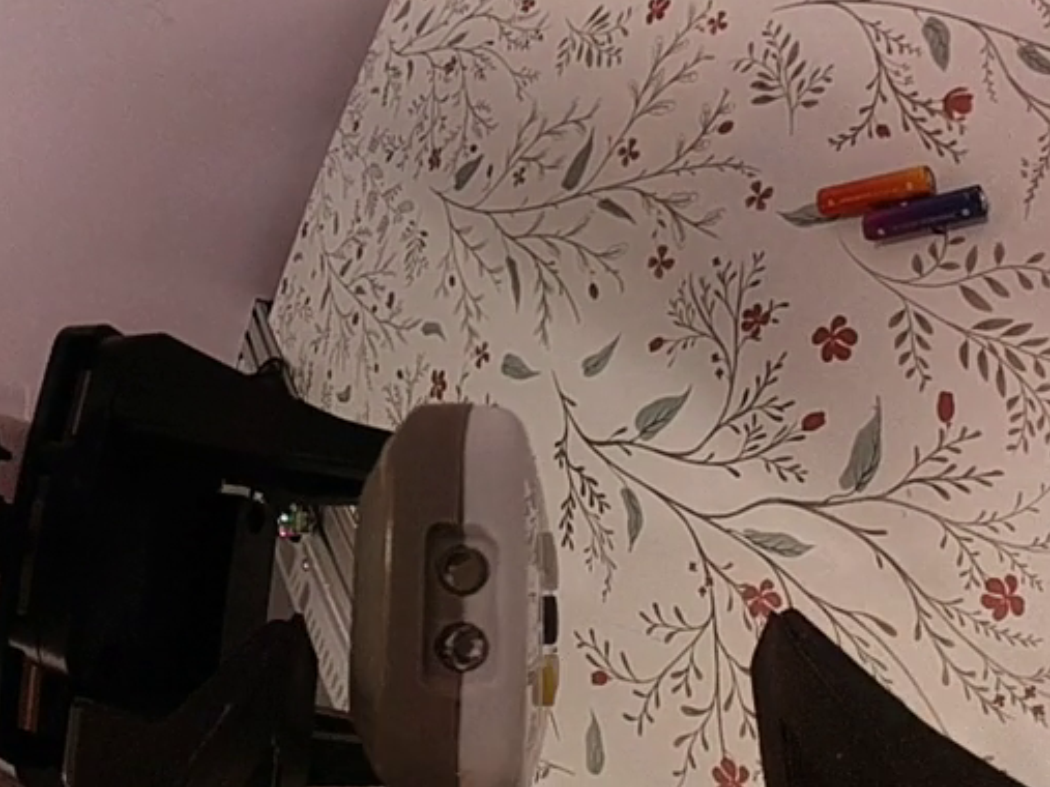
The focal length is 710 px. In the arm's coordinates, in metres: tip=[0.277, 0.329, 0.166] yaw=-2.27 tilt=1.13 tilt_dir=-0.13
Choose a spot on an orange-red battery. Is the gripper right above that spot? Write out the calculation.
Orange-red battery: pixel (858, 197)
Where the gripper would land: (904, 594)
Gap right in the picture ≈ 0.015 m (measured in the arm's xy plane; from this camera angle, the point appears left of the landing spot)
Gap up in the picture ≈ 0.131 m
Picture right, in the arm's axes = (cos(yaw), sin(yaw)) = (cos(-2.27), sin(-2.27)) = (-0.644, -0.765)
Picture up, in the arm's axes = (-sin(yaw), cos(yaw)) = (0.765, -0.644)
Move = gap right × picture right + gap up × picture up = 0.015 × (-0.644, -0.765) + 0.131 × (0.765, -0.644) = (0.091, -0.096) m
New position = tip + move = (0.277, 0.329) + (0.091, -0.096) = (0.368, 0.233) m
Length of the move = √(0.091² + (-0.096)²) = 0.132 m
Lined up (within 0.02 m)? 0.132 ≥ 0.02, so no
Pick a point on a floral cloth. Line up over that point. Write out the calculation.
Floral cloth: pixel (678, 15)
Where the gripper would land: (904, 594)
Gap right in the picture ≈ -0.045 m
Gap up in the picture ≈ 0.268 m
Picture right, in the arm's axes = (cos(yaw), sin(yaw)) = (cos(-2.27), sin(-2.27)) = (-0.644, -0.765)
Picture up, in the arm's axes = (-sin(yaw), cos(yaw)) = (0.765, -0.644)
Move = gap right × picture right + gap up × picture up = -0.045 × (-0.644, -0.765) + 0.268 × (0.765, -0.644) = (0.234, -0.138) m
New position = tip + move = (0.277, 0.329) + (0.234, -0.138) = (0.511, 0.191) m
Length of the move = √(0.234² + (-0.138)²) = 0.272 m
Lined up already (within 0.02 m)? 0.272 ≥ 0.02, so no
